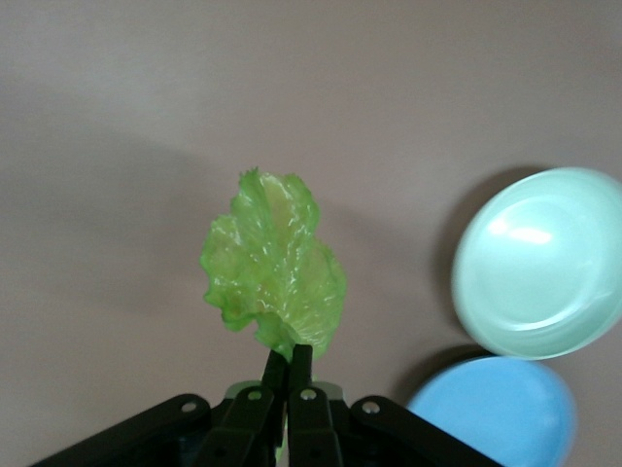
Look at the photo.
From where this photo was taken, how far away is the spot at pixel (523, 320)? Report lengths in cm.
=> Its depth is about 40.3 centimeters.
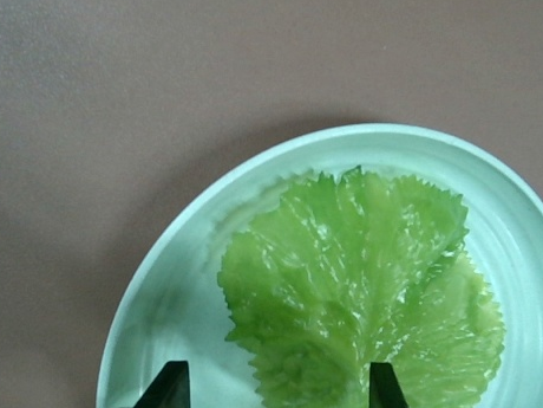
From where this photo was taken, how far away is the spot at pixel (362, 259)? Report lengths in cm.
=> Its depth is about 16.3 centimeters.
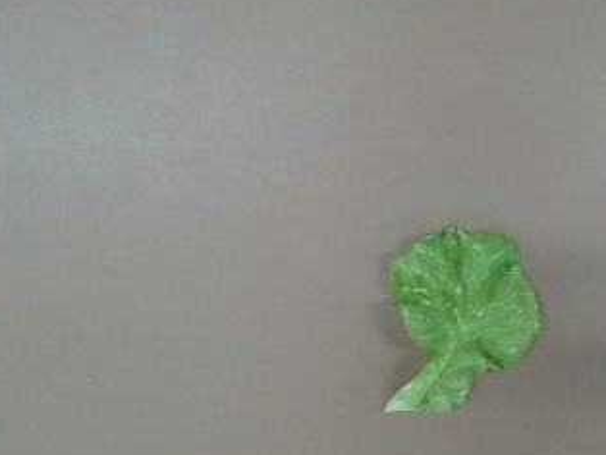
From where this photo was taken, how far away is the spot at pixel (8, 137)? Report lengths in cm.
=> Its depth is about 62.9 centimeters.
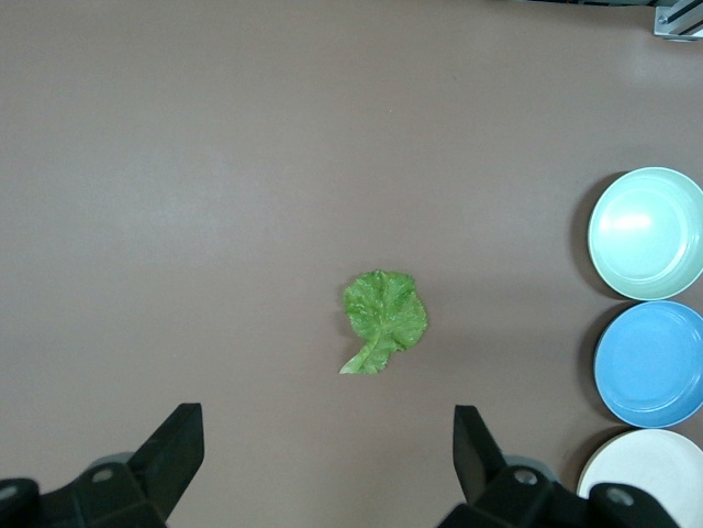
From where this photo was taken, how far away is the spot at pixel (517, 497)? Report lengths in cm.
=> Its depth is about 9.7 centimeters.
